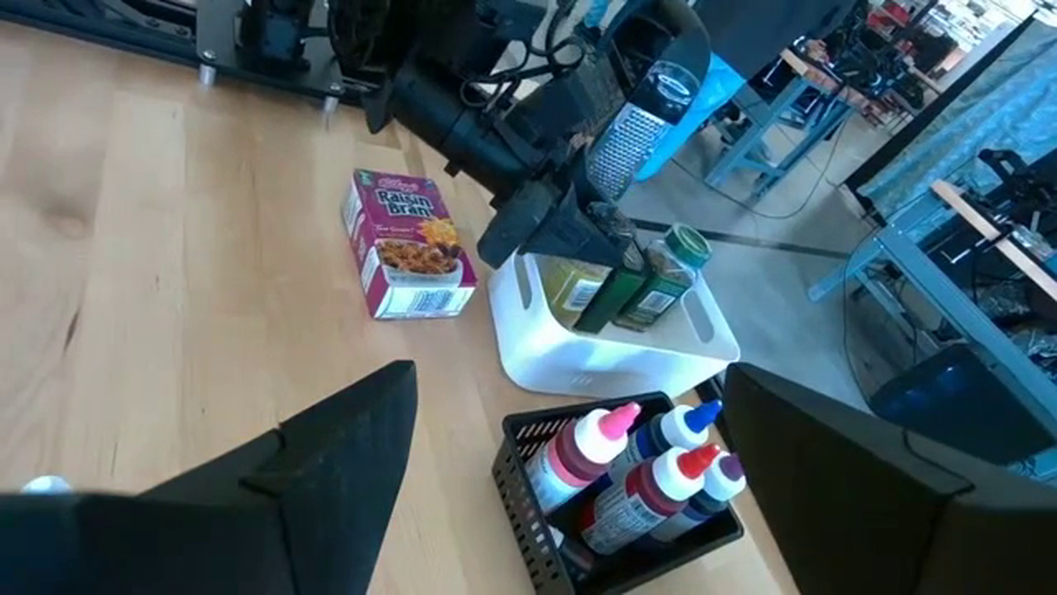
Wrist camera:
Is the magenta cereal box small enough across to fit a 40 mm opening?
A) Yes
B) No
=> B
need distance the white bin at <621, 362> to the magenta cereal box at <417, 271>
A) 327 mm
B) 166 mm
=> B
Can you tell how far the magenta cereal box is from the camera?
A) 99 mm
B) 248 mm
C) 393 mm
D) 156 mm
=> C
